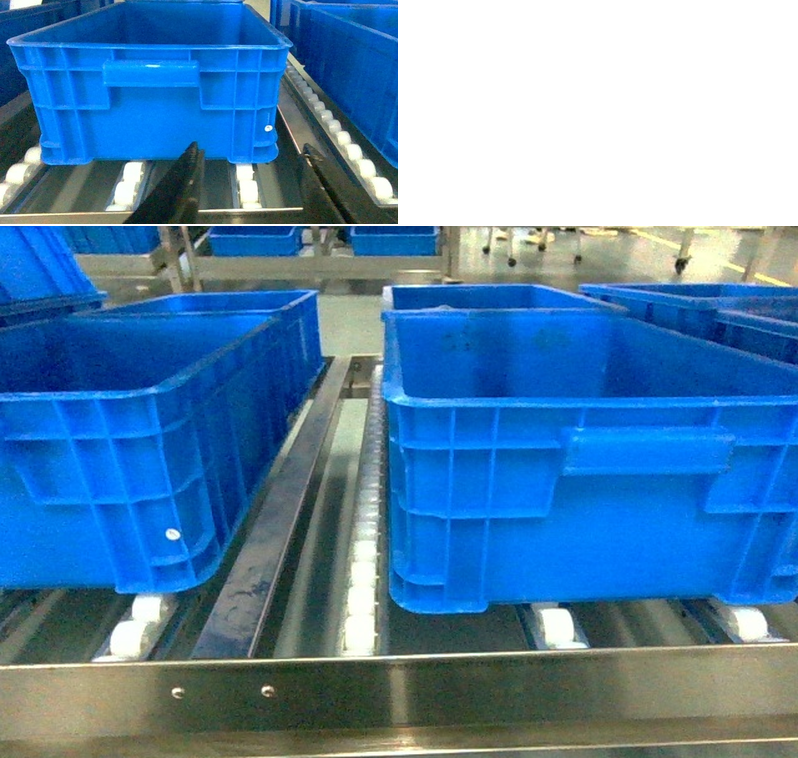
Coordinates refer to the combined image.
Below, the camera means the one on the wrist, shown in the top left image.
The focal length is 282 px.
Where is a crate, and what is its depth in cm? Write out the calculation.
Position in the image: (149, 86)
Opposite edges: (28, 83), (279, 81)
Apparent span = √((279 - 28)² + (83 - 81)²) = 251 px
Real span ≈ 29.1 cm
Distance from the camera = focal length · real span / apparent span = 282 · 29.1 / 251 = 32.7 cm
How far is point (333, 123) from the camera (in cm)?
49.2
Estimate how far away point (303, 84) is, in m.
0.668
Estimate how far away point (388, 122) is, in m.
0.383
